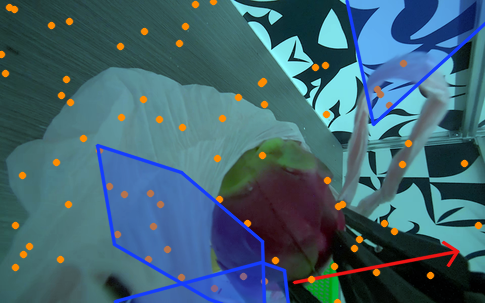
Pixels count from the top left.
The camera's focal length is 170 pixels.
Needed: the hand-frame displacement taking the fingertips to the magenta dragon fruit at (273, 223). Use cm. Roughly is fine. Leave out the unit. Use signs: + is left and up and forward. (-1, +2, +0)
